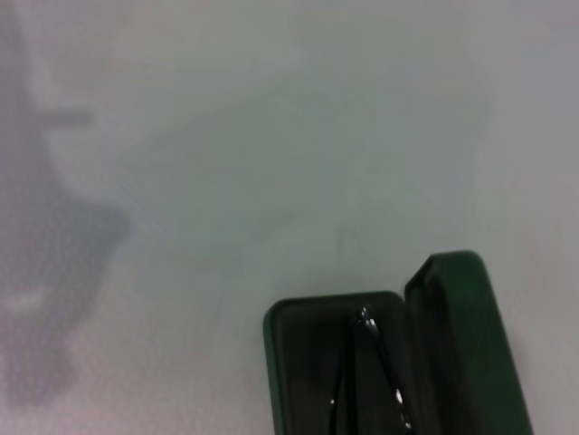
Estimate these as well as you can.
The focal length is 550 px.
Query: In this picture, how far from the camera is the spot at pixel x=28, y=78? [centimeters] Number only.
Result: 27.4
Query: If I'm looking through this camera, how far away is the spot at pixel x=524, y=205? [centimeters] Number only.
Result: 34.4
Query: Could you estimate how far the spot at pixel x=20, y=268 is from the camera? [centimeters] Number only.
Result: 24.2
